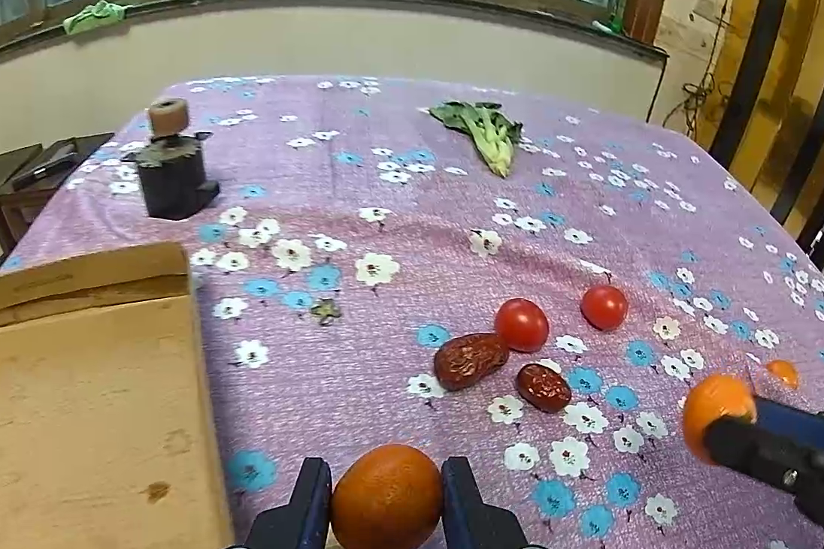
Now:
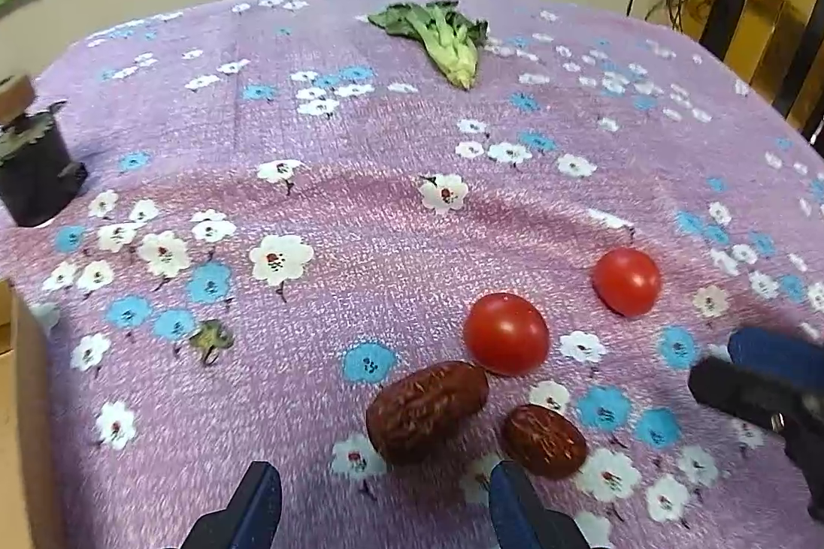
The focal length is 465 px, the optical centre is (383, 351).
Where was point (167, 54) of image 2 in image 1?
[266, 113]
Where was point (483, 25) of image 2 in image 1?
[519, 126]
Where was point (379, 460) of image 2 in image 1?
[438, 388]
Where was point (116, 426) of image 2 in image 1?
[252, 355]
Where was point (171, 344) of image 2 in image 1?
[296, 311]
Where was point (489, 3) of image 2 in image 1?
[524, 104]
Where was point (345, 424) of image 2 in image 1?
[417, 368]
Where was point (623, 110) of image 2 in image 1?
[620, 200]
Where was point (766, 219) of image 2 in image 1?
[728, 283]
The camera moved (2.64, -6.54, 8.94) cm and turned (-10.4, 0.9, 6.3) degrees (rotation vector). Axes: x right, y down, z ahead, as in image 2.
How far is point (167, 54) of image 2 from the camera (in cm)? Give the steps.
Same point in image 1: (266, 113)
Lens distortion: too large to triangulate
Depth by eye ≈ 35.0 cm
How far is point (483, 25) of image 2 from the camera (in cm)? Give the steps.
Same point in image 1: (519, 126)
Lens distortion: too large to triangulate
Depth by eye ≈ 34.0 cm
